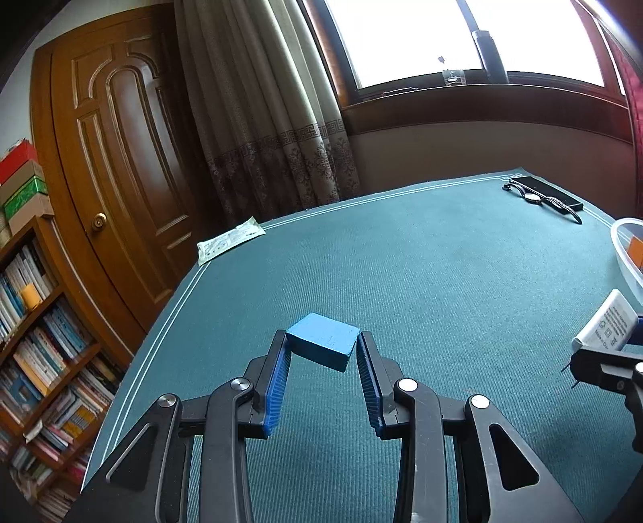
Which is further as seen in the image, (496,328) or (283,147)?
(283,147)

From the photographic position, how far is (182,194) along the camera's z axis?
3.184ft

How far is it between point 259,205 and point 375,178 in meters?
0.476

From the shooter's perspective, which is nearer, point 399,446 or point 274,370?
point 274,370

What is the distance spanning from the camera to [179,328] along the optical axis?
28.4 centimetres

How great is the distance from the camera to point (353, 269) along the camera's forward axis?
286 millimetres

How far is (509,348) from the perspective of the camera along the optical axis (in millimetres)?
140

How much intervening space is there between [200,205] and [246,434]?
1.184 m

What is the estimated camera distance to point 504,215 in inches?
11.31

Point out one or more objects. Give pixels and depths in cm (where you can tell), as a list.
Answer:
- wood-framed window (462,40)
- blue block (324,345): 10.2 cm
- bookshelf (36,342)
- panelled wooden door (121,181): 73.0 cm

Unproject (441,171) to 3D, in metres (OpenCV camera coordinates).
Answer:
(0.383, -0.323, 0.678)

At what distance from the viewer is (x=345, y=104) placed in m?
0.754

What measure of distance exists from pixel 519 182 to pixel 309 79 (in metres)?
0.722

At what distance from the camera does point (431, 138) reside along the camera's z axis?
635mm

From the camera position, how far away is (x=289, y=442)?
0.137 metres

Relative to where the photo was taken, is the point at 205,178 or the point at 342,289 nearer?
the point at 342,289

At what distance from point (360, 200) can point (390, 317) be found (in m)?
0.322

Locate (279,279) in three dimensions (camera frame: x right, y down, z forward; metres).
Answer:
(-0.055, 0.009, 0.314)
